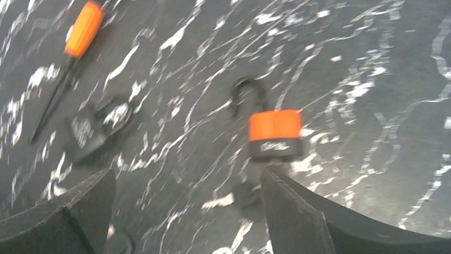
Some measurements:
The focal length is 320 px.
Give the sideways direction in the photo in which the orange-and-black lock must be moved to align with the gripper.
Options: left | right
left
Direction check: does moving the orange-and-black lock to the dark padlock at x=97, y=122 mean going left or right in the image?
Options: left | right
left
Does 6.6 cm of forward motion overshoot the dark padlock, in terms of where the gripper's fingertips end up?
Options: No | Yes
No
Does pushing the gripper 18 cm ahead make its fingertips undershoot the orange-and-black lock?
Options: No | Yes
No
